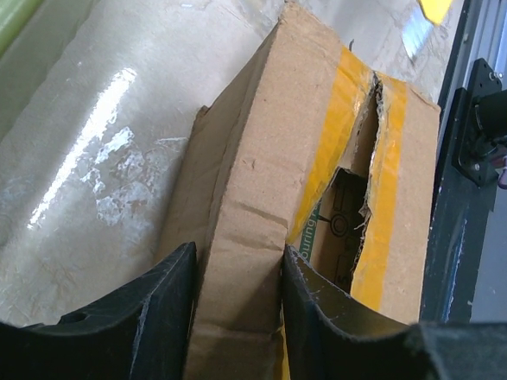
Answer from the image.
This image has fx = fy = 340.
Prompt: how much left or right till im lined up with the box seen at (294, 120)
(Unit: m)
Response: right: 0.025 meters

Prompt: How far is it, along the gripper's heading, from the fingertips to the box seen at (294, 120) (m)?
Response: 0.040 meters

